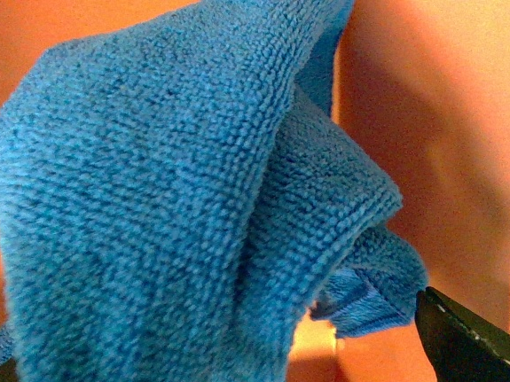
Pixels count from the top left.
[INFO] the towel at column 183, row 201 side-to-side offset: left by 1.6 cm
